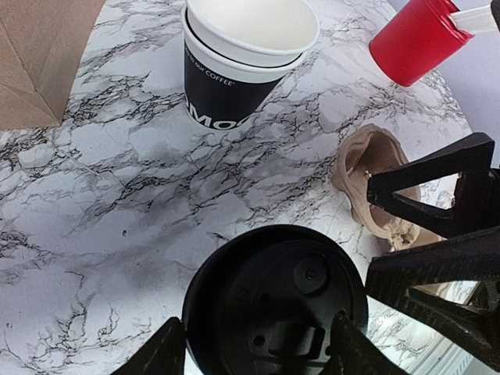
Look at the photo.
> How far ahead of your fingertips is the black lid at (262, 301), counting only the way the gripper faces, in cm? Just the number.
0.8
